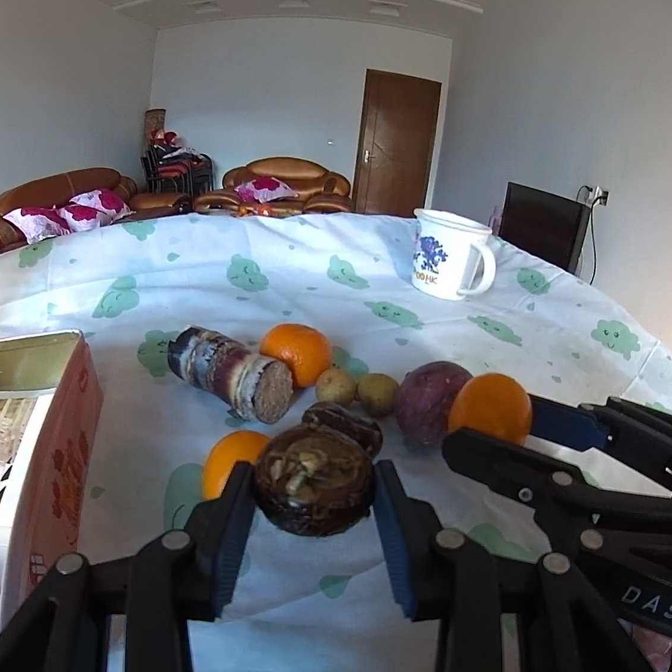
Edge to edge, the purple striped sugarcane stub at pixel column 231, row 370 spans 0.035 m.
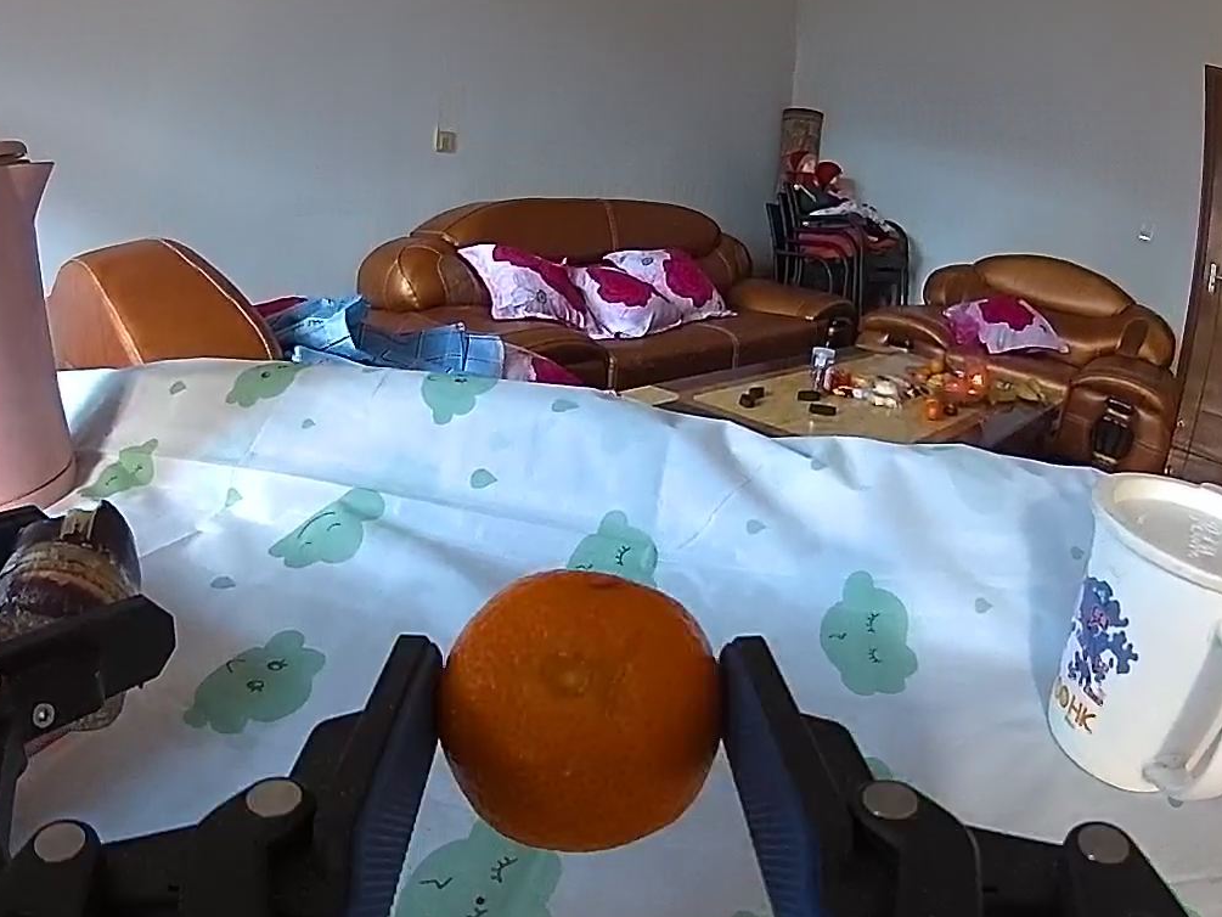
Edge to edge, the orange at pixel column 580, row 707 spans 0.043 m.
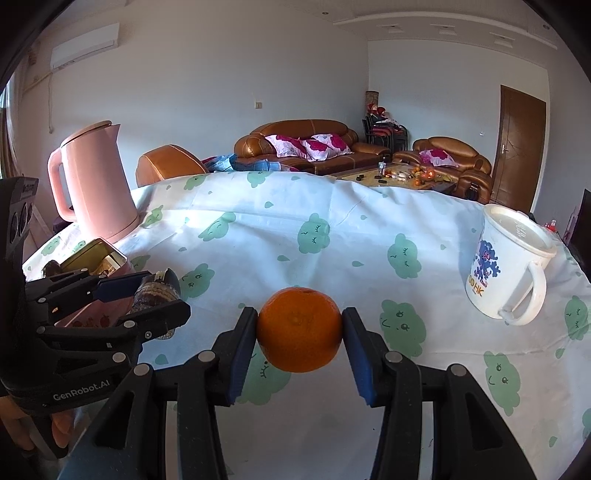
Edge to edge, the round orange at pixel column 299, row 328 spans 0.042 m.
